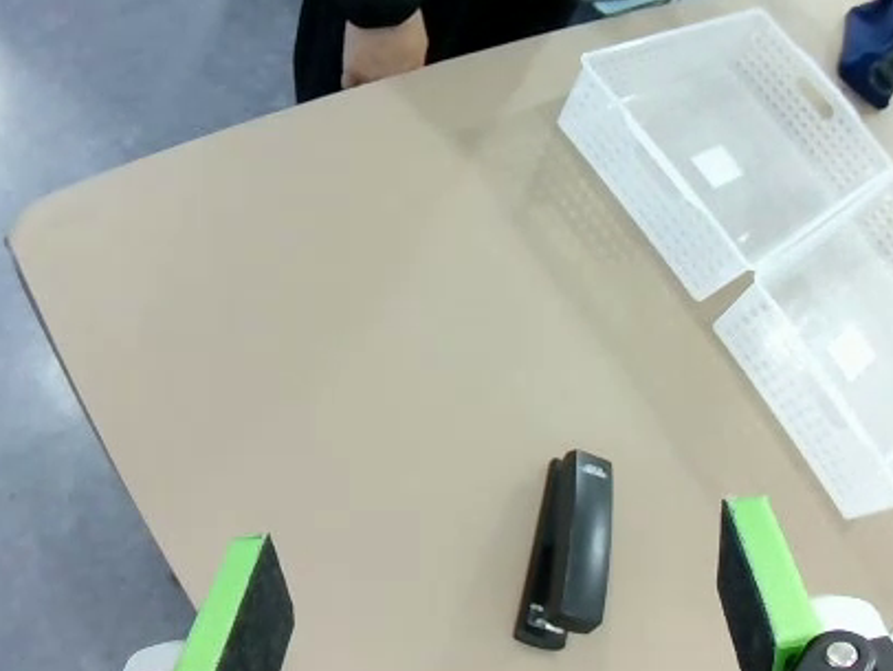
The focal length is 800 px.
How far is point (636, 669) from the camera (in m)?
0.459
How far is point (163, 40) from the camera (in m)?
1.718
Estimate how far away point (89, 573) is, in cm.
115.6
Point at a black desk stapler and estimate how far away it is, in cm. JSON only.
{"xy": [572, 546], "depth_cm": 43.4}
